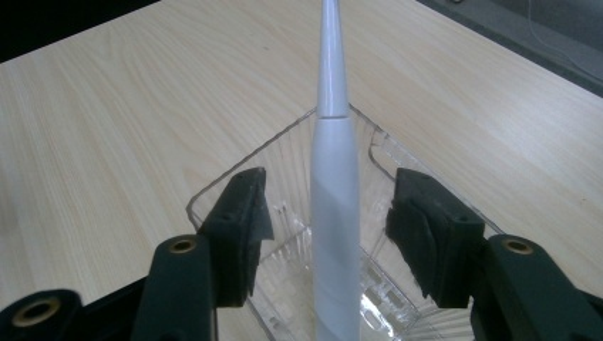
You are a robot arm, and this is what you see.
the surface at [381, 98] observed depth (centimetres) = 31
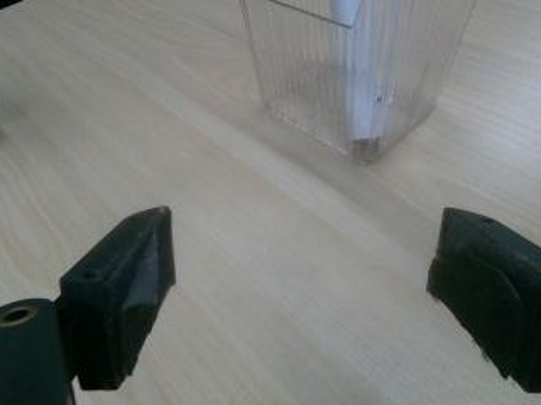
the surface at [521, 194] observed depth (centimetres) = 20
